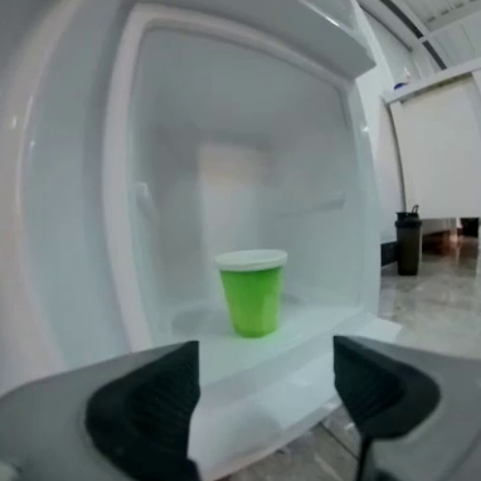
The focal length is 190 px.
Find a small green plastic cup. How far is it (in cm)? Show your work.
Location: (253, 295)
Endpoints: (224, 294), (281, 294)
Apparent size = 281 − 224 = 57 px
True size ≈ 5.1 cm
Distance = focal length × true size / apparent size = 190 × 5.1 / 57 = 17.0 cm
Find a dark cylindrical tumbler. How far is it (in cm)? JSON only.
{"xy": [411, 241], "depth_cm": 49.4}
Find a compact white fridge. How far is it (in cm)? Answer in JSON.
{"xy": [227, 93], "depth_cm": 19.0}
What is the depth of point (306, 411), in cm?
11.2
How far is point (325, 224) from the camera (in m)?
0.239
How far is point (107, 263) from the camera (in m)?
0.082
